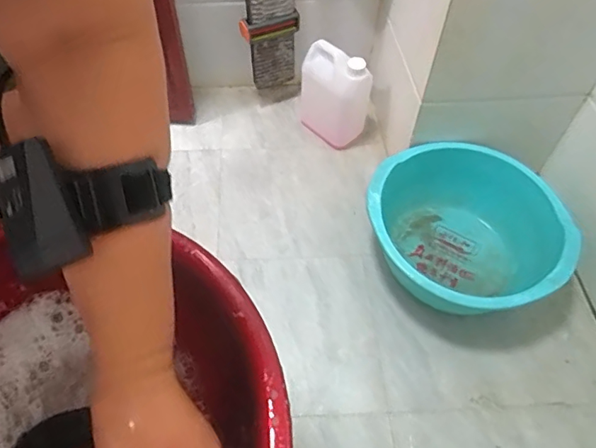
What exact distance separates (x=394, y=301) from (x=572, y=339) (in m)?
0.319

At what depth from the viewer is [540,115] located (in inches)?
40.19

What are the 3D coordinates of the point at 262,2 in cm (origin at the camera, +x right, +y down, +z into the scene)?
(-7.5, -46.2, 98.0)

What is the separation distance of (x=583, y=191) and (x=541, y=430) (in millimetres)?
447

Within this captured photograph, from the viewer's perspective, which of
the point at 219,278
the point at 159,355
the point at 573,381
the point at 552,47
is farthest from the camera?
the point at 573,381

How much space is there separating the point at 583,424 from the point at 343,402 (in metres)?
0.389

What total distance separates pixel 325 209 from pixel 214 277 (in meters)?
0.701

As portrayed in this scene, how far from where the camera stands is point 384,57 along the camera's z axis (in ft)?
3.562

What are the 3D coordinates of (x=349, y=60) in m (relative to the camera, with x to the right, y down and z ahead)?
(0.104, -0.337, 0.987)

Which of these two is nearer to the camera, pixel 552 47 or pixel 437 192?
pixel 552 47

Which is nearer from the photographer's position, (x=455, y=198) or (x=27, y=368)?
(x=27, y=368)

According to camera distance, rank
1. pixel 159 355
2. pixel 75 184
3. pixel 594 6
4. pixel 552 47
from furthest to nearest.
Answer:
1. pixel 552 47
2. pixel 594 6
3. pixel 159 355
4. pixel 75 184

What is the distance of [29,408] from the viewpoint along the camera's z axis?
0.428 meters

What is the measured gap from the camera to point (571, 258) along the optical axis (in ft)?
2.820

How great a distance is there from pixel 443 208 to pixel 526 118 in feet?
0.839

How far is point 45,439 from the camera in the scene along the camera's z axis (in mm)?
316

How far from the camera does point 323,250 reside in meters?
1.045

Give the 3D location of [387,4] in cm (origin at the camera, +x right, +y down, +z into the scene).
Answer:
(18.8, -46.6, 100.8)

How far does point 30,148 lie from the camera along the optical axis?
25.1 cm

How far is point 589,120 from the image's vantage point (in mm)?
915

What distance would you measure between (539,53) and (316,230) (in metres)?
0.535

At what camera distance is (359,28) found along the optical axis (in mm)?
1094
